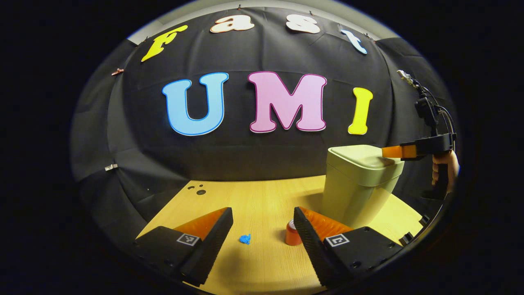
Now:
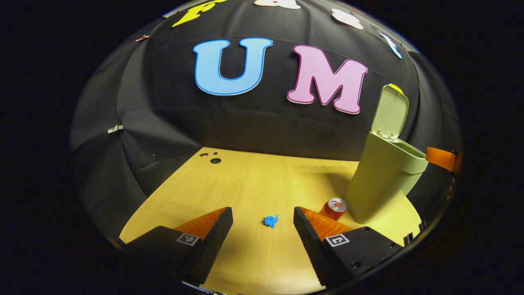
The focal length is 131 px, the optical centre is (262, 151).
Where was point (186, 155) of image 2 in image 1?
[176, 188]
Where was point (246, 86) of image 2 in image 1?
[212, 124]
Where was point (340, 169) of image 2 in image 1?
[320, 184]
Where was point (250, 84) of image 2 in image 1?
[216, 122]
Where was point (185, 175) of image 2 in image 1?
[176, 206]
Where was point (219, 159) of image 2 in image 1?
[204, 191]
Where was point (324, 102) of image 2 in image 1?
[286, 126]
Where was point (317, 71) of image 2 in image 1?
[274, 97]
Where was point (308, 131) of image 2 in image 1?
[278, 155]
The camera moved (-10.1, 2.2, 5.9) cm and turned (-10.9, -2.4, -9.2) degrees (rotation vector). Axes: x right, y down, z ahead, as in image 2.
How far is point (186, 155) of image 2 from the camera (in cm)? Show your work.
In image 1: (176, 188)
Lens distortion: too large to triangulate
Depth ≈ 66.5 cm
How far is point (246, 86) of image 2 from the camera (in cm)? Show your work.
In image 1: (212, 124)
Lens distortion: too large to triangulate
Depth ≈ 44.8 cm
